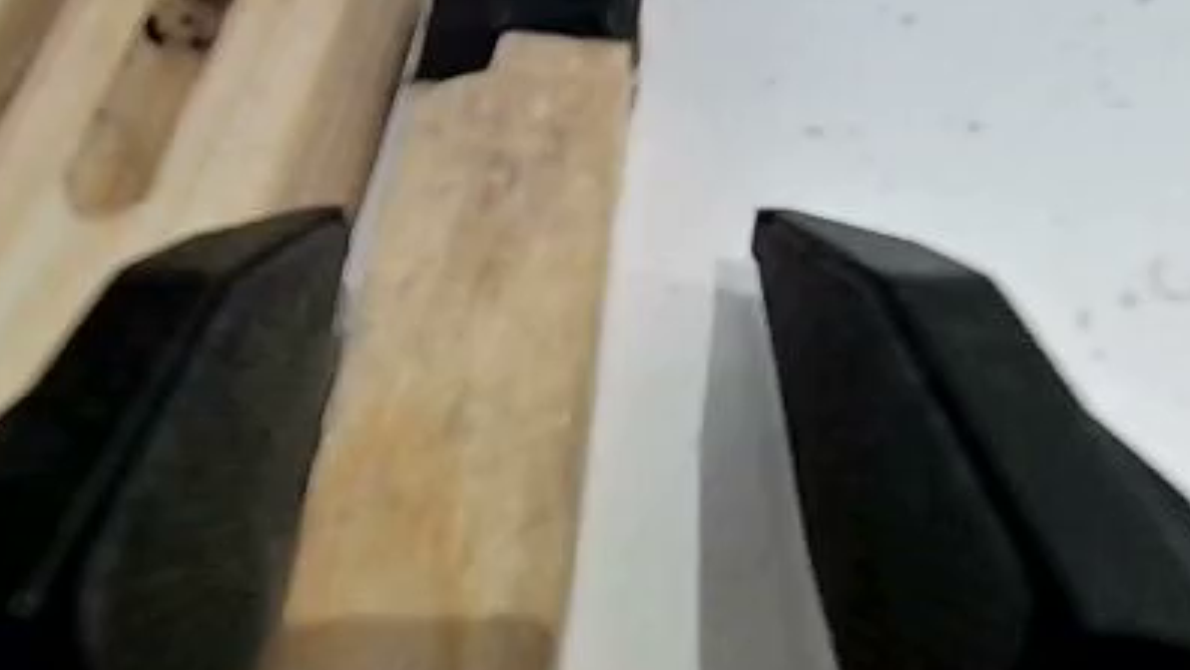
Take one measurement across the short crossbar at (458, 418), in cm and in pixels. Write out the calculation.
Actual span: about 2.6 cm
Opposite edges: (334, 390), (586, 448)
Span in the image = sqrt((586 - 334)^2 + (448 - 390)^2) = 259 px
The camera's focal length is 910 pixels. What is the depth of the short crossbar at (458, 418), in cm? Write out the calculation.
Depth = focal length * actual span / span in the image = 910 * 2.6 / 259 = 9.1 cm
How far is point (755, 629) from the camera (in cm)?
8.7
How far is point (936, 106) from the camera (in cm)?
11.1
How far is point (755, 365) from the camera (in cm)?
10.2
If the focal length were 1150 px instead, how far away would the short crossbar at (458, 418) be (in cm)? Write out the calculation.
Depth = focal length * actual span / span in the image = 1150 * 2.6 / 259 = 11.5 cm
